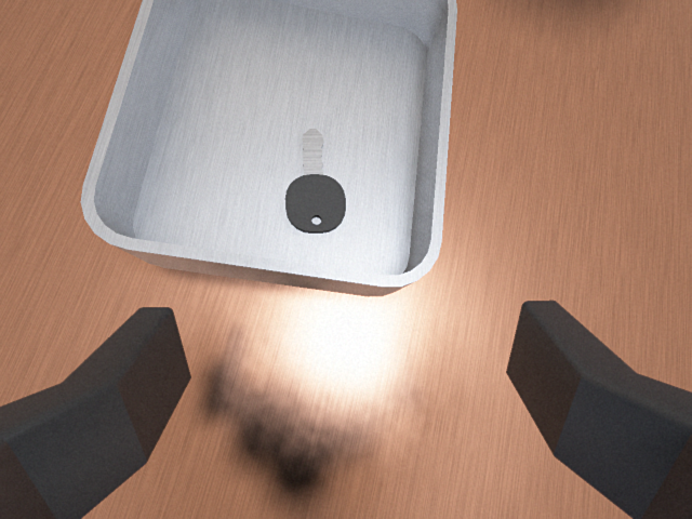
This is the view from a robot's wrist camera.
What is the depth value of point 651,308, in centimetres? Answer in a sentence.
Seen from the camera, point 651,308 lies at a depth of 15.9 centimeters.
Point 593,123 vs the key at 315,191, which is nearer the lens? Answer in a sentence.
Between the key at 315,191 and point 593,123, the nearer to the camera turns out to be the key at 315,191.
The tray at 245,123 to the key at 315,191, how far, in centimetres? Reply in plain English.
Straight-line distance, the tray at 245,123 to the key at 315,191: 4.3 centimeters.
